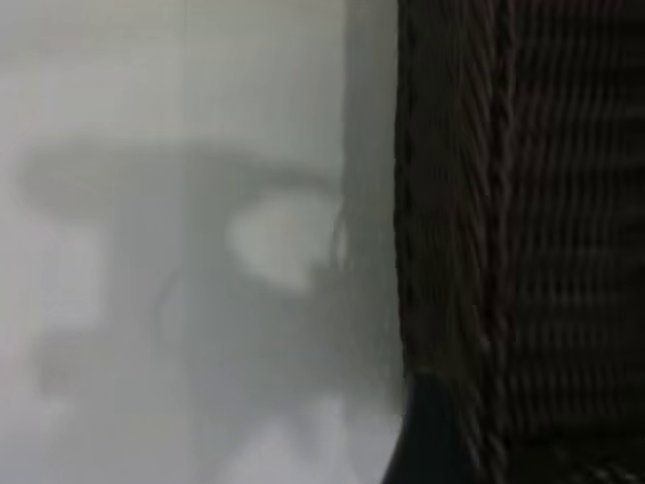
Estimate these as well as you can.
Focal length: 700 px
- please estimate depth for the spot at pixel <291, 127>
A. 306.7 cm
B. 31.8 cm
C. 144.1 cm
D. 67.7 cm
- B. 31.8 cm
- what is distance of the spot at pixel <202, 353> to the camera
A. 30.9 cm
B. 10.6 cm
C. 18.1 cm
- A. 30.9 cm
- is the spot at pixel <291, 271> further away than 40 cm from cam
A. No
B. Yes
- A. No
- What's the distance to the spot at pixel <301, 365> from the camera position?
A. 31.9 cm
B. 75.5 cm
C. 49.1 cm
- A. 31.9 cm
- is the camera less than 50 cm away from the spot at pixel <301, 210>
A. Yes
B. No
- A. Yes
